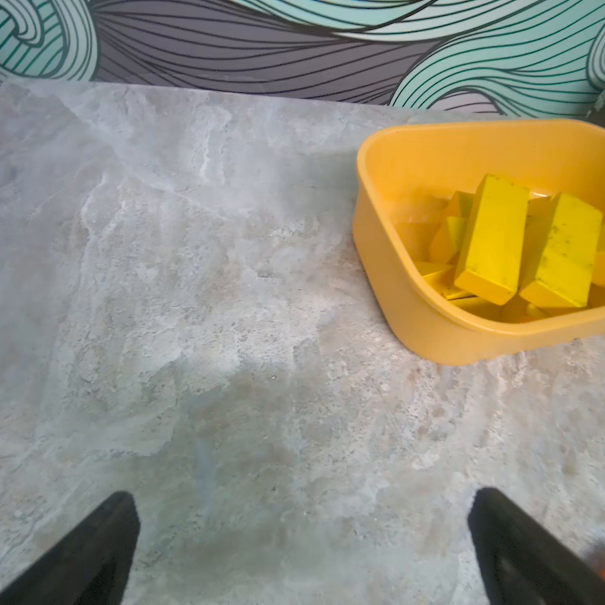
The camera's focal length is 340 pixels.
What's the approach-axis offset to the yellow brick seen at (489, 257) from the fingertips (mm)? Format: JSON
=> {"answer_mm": 117}
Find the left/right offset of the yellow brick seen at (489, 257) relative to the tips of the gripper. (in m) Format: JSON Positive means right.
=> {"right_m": 0.103}
